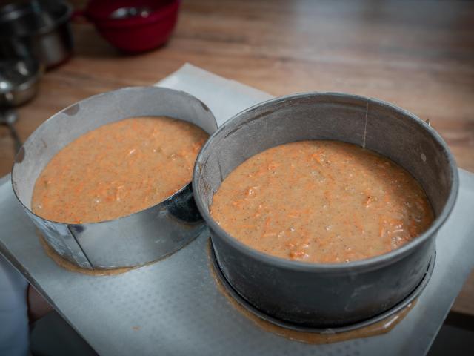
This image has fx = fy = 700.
Measured from the camera, the cake pan base is 59 cm away.
